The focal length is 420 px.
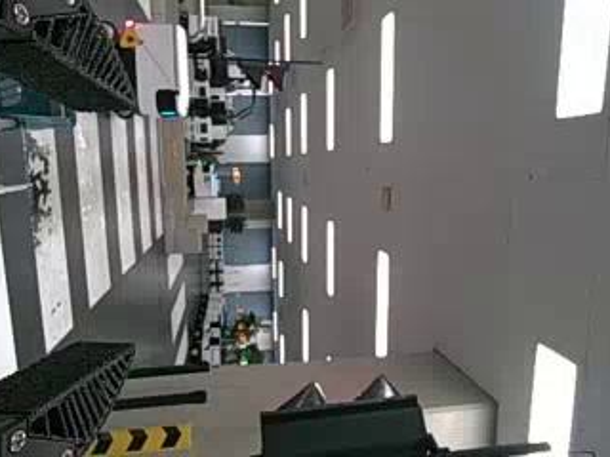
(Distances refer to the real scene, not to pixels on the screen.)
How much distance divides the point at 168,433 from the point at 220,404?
38.8 centimetres

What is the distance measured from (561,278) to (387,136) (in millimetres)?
2528

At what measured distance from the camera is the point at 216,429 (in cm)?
238.6

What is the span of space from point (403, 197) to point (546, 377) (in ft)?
6.84

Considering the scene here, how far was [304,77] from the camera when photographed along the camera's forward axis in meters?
8.34

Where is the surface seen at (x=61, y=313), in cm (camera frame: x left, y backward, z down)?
(152.0, -251.0, 53.2)

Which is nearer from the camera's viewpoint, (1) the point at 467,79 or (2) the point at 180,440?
(2) the point at 180,440

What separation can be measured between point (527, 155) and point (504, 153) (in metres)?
0.20

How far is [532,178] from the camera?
228.4 cm

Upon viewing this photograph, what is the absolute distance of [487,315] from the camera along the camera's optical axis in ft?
9.00

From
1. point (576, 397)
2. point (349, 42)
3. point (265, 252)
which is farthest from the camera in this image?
point (265, 252)

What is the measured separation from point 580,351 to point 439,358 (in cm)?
135.9

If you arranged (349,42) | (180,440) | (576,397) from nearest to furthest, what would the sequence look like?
(576,397)
(180,440)
(349,42)

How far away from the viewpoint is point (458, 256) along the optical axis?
3061mm

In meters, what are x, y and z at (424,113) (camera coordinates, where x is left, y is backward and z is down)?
(-1.000, -3.520, -0.975)

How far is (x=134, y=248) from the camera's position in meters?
4.43

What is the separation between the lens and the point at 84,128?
3.00 metres

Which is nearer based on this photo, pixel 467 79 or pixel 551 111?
pixel 551 111

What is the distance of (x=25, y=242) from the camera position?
2078mm

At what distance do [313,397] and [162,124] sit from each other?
5.52 m

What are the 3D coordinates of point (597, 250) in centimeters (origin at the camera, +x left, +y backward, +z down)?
(-131.2, -189.8, 9.9)

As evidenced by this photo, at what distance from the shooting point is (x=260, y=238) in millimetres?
13189

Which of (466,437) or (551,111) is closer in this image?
(551,111)
